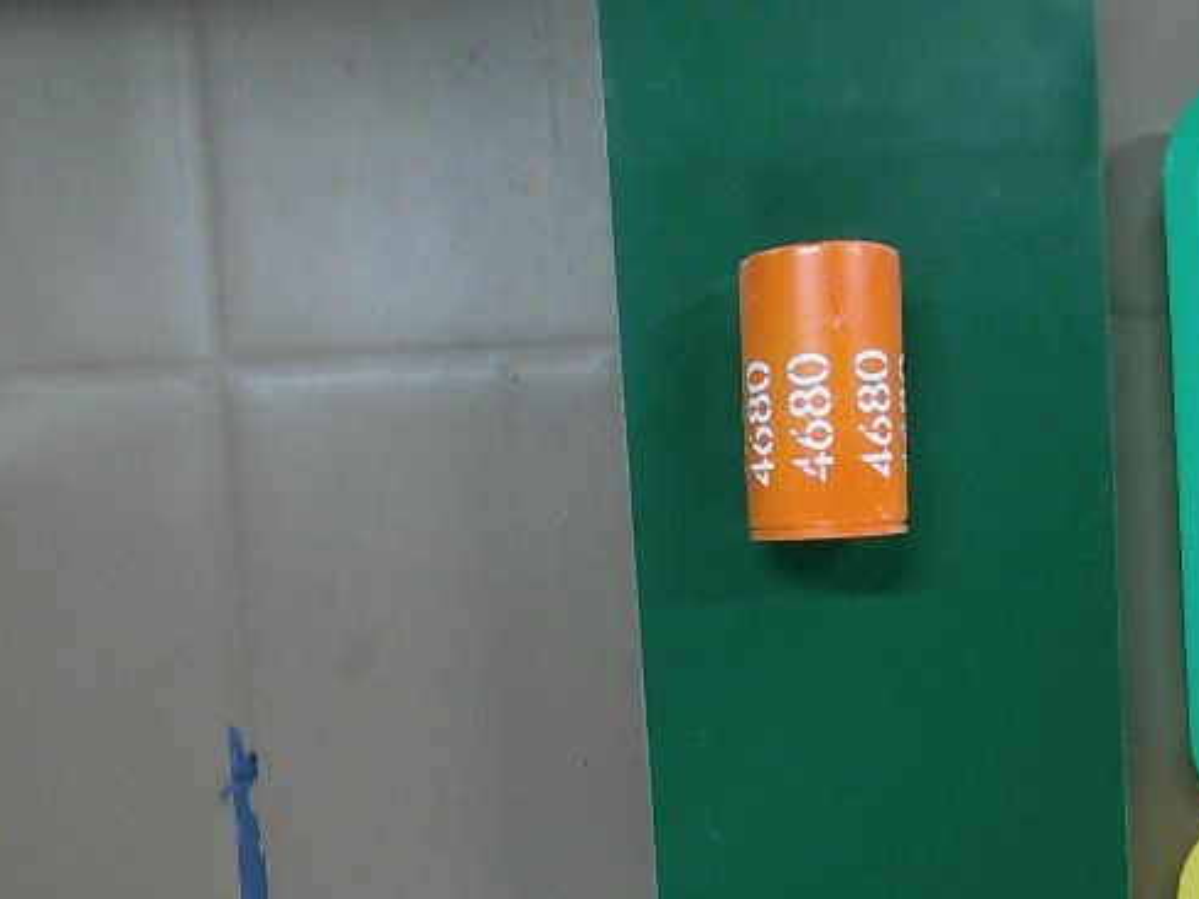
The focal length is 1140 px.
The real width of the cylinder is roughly two inches.
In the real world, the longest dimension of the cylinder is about three inches.
